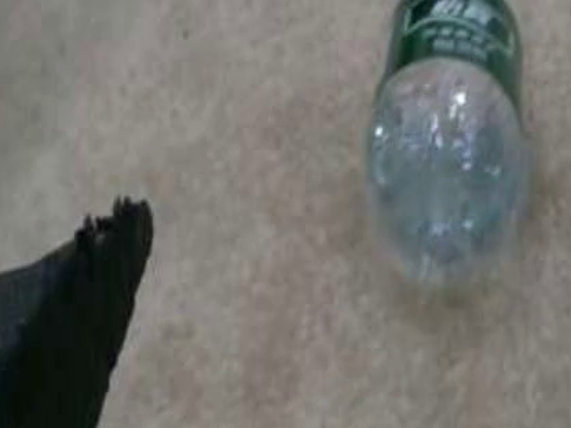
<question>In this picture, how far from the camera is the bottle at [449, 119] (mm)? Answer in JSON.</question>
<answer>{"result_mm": 209}</answer>
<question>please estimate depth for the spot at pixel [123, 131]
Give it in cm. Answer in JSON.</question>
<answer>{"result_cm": 39}</answer>
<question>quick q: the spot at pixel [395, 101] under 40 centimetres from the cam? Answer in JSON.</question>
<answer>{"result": true}</answer>
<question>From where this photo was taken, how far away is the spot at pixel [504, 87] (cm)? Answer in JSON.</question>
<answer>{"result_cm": 22}</answer>
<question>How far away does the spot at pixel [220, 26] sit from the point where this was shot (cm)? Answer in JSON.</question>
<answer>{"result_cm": 41}</answer>
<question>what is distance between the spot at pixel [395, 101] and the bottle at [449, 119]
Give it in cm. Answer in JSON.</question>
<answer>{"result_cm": 2}</answer>
